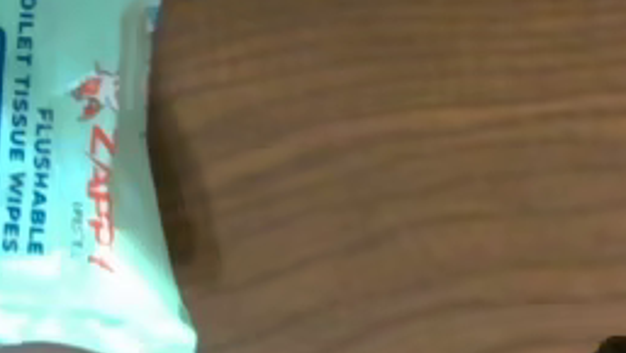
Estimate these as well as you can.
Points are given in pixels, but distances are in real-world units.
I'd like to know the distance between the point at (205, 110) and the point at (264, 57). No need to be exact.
2 centimetres.
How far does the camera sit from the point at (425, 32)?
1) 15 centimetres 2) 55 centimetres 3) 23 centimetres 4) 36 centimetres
3)
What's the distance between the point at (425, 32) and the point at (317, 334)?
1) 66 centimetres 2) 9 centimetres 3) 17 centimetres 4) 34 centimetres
2)
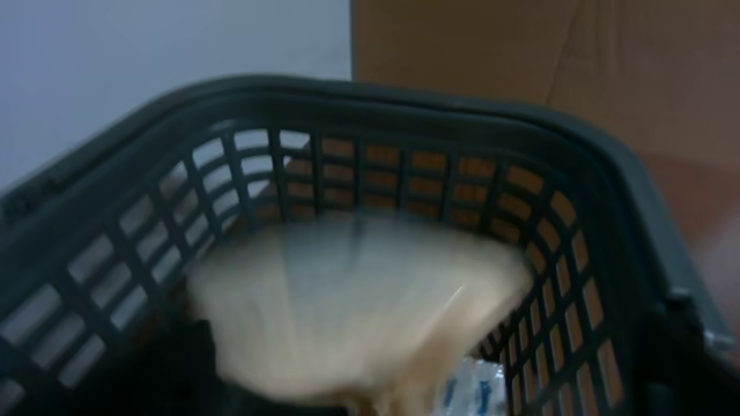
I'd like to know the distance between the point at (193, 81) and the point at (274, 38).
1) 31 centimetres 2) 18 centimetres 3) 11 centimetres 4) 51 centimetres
2)
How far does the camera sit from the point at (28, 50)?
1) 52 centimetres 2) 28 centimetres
2)
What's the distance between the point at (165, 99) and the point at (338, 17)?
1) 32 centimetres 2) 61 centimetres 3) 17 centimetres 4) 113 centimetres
2)
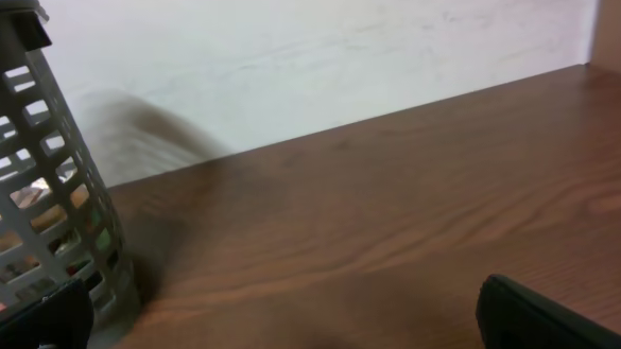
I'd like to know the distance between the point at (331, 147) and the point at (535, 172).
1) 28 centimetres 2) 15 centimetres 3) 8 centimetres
1)
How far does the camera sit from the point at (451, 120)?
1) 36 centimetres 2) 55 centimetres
2)
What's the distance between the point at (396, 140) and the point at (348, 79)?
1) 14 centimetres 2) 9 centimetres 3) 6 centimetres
1)
